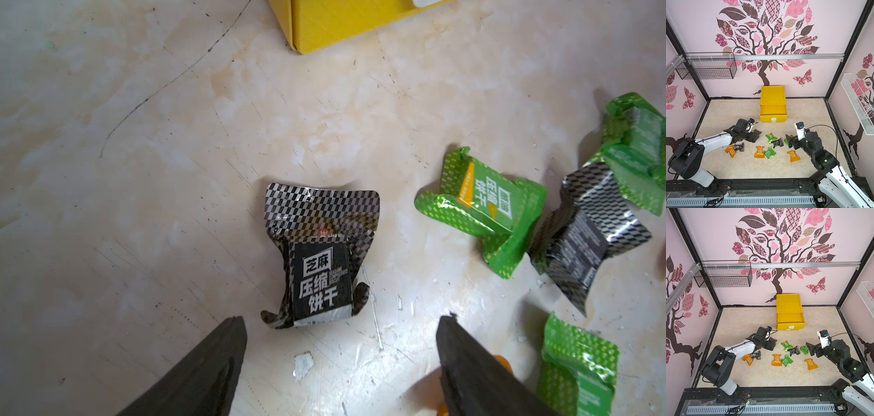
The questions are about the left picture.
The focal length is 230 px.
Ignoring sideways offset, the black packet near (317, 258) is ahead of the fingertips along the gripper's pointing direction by 3 centimetres.
